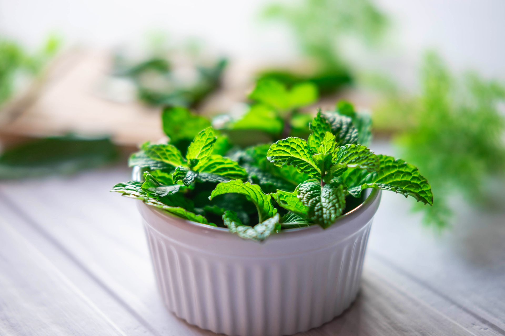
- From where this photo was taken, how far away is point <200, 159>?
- I'd estimate 228 mm.
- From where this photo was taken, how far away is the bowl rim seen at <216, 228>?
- I'd estimate 208 mm.
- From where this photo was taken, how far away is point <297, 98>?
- I'd estimate 278 mm.
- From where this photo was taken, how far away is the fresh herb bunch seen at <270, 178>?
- I'd estimate 236 mm.
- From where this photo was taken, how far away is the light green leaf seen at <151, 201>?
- I'd estimate 211 mm.
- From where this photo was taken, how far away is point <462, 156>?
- I'd estimate 336 mm.
